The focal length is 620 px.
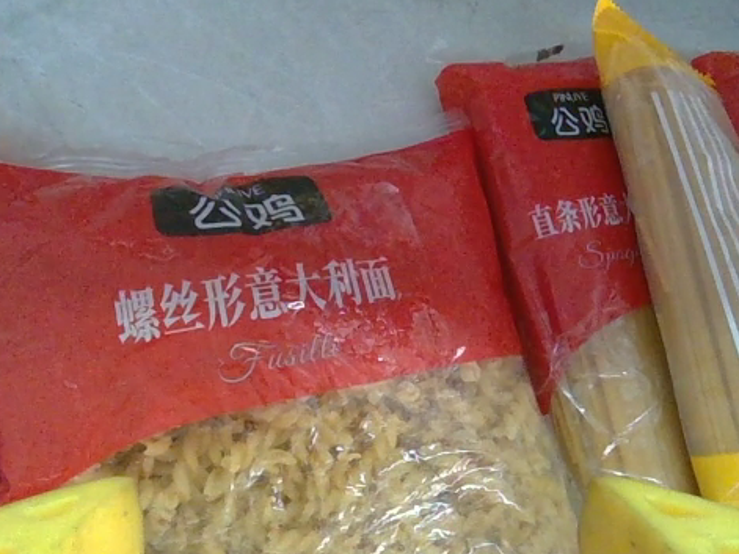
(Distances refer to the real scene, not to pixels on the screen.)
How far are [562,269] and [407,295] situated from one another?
2.50 inches

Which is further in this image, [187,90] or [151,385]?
[187,90]

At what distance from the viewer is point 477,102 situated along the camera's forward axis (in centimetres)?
22.5

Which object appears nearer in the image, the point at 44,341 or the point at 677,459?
the point at 44,341

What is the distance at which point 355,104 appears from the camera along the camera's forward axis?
0.242 meters

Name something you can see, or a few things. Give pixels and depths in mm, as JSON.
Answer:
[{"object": "red bag", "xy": [256, 324], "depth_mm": 158}]

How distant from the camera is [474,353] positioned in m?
0.182

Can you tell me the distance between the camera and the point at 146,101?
22.2 centimetres

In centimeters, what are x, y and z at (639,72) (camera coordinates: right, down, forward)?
(9.3, -7.1, 21.4)

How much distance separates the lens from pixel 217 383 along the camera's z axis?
15.3 centimetres

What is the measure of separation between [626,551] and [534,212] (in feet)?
0.481

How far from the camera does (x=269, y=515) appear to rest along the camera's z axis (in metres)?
0.157

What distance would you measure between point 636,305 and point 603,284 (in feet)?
0.041

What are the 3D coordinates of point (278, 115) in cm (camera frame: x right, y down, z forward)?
(-3.4, -6.1, 23.2)

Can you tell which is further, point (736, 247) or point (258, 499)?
point (736, 247)

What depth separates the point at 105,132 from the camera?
0.705 ft

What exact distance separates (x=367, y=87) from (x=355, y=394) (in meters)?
0.134

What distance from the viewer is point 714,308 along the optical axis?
0.191 metres
